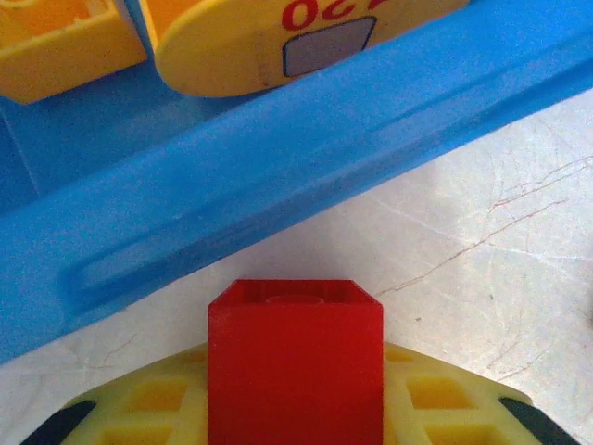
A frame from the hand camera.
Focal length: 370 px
Point (561, 176) — depth in inches? A rough figure will do. 4in
Compute the depth of point (44, 181) in camera coordinates. In inches, please. A rough figure will do. 3in
In this image, is the blue bin at (278, 158) over 0.93in away from the camera? Return a boolean. true
